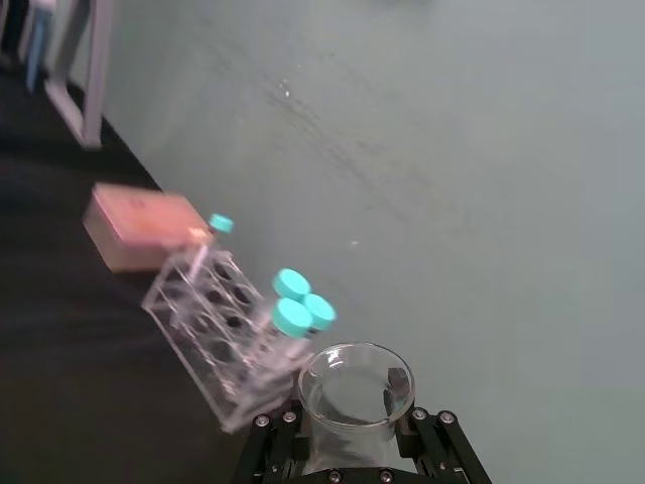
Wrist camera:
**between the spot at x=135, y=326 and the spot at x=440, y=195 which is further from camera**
the spot at x=440, y=195

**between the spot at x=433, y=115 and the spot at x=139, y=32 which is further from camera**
the spot at x=139, y=32

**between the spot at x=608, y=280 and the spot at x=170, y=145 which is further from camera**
the spot at x=170, y=145

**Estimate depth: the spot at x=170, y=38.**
roughly 40.9in

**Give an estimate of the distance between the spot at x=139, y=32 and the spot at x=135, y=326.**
roughly 41.3in

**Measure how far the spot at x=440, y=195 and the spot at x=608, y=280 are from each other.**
roughly 10.3in

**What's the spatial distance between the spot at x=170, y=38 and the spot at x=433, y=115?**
roughly 30.4in

